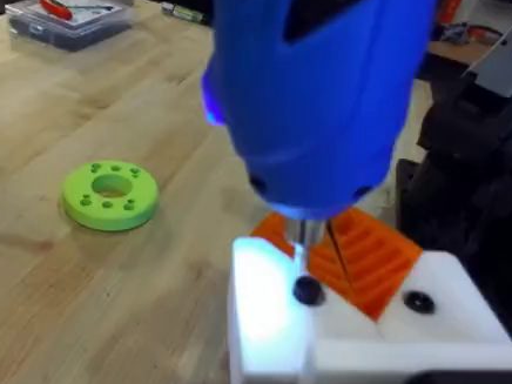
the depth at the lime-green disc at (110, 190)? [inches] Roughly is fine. 17 in
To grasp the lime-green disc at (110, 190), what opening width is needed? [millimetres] 85 mm
